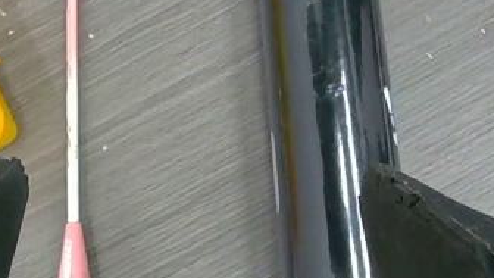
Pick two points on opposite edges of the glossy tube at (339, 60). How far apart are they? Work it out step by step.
Actual span ≈ 5.9 cm
Opposite edges: (268, 66), (383, 57)
Span in pixels = sqrt((383 - 268)^2 + (66 - 57)^2) = 115 px
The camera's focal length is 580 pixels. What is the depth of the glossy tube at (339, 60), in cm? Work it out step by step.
Distance from the camera = focal length * actual span / span in pixels = 580 * 5.9 / 115 = 29.8 cm
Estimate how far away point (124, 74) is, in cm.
36.5
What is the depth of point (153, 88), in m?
0.36
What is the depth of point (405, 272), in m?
0.12
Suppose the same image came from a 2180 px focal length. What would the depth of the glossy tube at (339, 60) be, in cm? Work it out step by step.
Distance from the camera = focal length * actual span / span in pixels = 2180 * 5.9 / 115 = 111.8 cm
